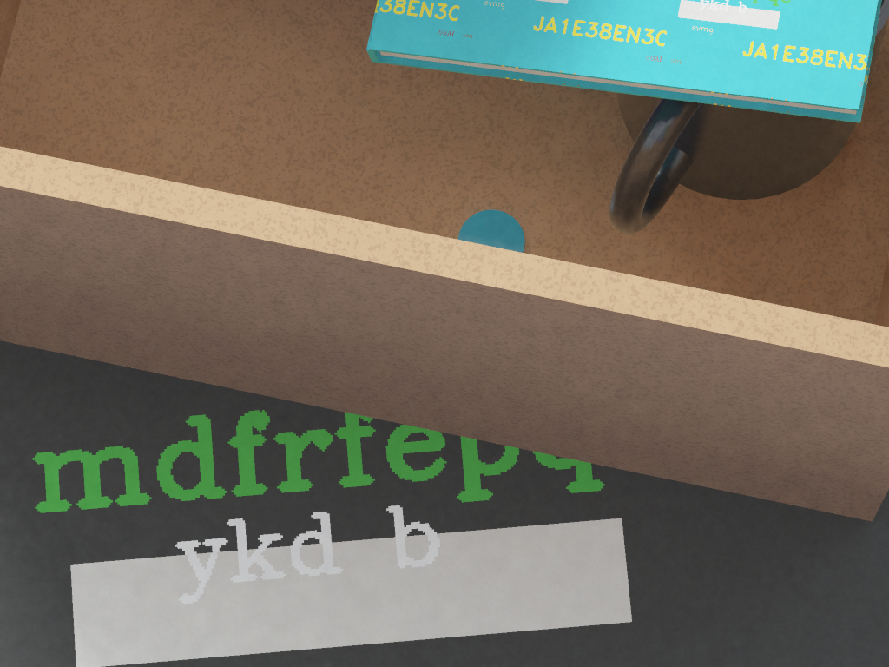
Tell me the distance between the camera and point (812, 175). Tell me briefly. -> Maybe 105.4 cm.
depth of point (330, 164)
Tell me briefly. -> 106.1 cm.
Camera distance of point (407, 590)? Tell me briefly. -> About 102.9 cm.
